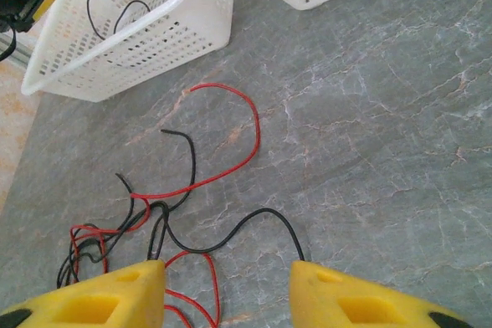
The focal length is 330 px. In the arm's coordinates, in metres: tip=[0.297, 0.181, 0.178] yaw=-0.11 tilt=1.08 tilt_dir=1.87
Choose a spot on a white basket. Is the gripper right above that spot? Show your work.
White basket: pixel (76, 64)
Spot straight below the gripper: (381, 303)
Gap right in the picture ≈ -0.254 m
Gap up in the picture ≈ 0.258 m
Picture right, in the arm's axes = (cos(yaw), sin(yaw)) = (cos(-0.11), sin(-0.11)) = (0.994, -0.110)
Picture up, in the arm's axes = (-sin(yaw), cos(yaw)) = (0.110, 0.994)
Move = gap right * picture right + gap up * picture up = -0.254 * (0.994, -0.110) + 0.258 * (0.110, 0.994) = (-0.224, 0.284) m
Goal = tip + move = (0.297, 0.181) + (-0.224, 0.284) = (0.073, 0.465) m
Length of the move = sqrt((-0.224)^2 + 0.284^2) = 0.362 m
Lined up (within 0.02 m)? 0.362 >= 0.02, so no
